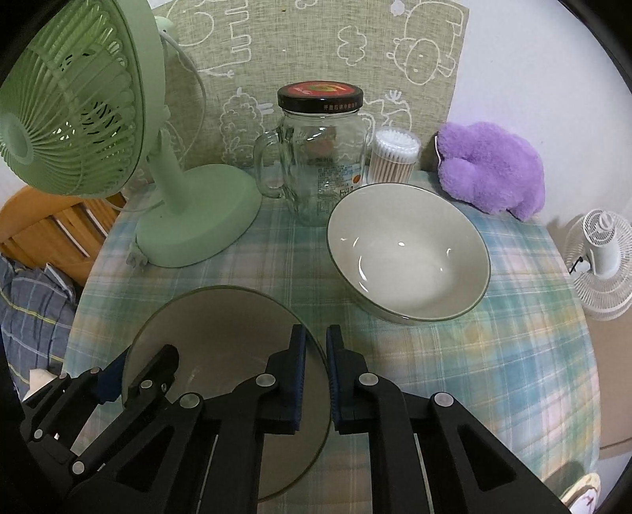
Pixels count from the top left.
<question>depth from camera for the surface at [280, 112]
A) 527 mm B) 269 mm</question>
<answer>B)</answer>
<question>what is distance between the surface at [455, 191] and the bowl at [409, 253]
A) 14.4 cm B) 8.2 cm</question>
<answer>A)</answer>
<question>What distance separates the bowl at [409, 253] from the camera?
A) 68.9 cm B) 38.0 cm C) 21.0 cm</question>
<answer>C)</answer>
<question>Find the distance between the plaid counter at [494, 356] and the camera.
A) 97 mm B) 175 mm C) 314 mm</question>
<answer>B)</answer>
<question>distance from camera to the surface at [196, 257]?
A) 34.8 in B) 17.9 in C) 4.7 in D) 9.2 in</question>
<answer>D)</answer>
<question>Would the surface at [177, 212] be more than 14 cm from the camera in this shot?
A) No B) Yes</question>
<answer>B)</answer>
